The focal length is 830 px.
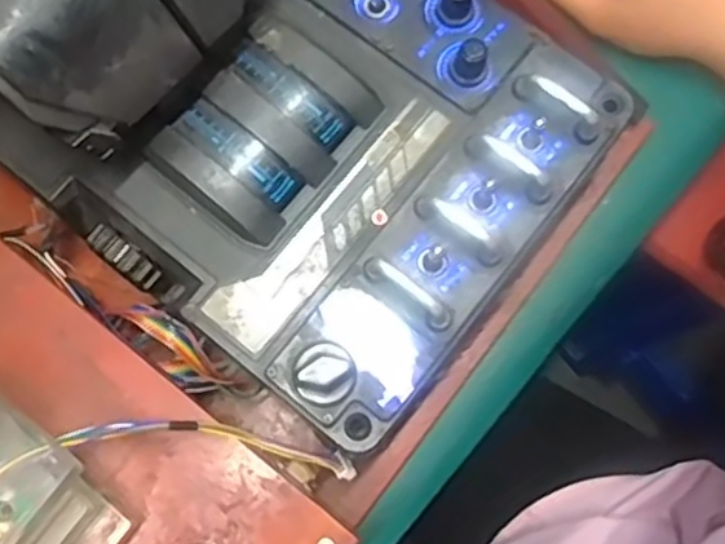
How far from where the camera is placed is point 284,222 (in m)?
0.326

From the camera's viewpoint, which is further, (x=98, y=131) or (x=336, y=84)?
(x=336, y=84)

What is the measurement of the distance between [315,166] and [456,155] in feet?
0.186

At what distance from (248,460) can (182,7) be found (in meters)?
0.165

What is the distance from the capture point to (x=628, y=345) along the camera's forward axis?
97.1 cm

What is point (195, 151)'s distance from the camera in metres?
0.323

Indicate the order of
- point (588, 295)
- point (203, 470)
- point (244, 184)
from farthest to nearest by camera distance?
point (588, 295) → point (244, 184) → point (203, 470)

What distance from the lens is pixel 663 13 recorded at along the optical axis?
0.389m

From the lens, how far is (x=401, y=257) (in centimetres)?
32.5

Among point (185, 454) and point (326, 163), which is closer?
point (185, 454)

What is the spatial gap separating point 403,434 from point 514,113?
0.145 m

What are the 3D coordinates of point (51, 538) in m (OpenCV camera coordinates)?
(-0.103, 0.088, 0.269)

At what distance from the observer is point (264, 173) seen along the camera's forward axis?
0.327 metres

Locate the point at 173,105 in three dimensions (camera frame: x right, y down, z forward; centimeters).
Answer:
(-7.6, -6.7, 32.5)

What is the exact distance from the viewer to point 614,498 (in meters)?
0.541

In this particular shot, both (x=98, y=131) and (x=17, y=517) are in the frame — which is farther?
(x=98, y=131)

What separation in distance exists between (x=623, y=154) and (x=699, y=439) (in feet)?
2.306

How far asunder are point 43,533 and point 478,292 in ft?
0.578

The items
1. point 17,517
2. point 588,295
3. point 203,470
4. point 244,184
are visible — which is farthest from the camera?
point 588,295

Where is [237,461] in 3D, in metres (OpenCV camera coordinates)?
(-0.045, 0.068, 0.296)

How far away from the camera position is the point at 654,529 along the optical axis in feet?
1.658

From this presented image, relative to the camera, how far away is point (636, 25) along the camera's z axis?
397mm
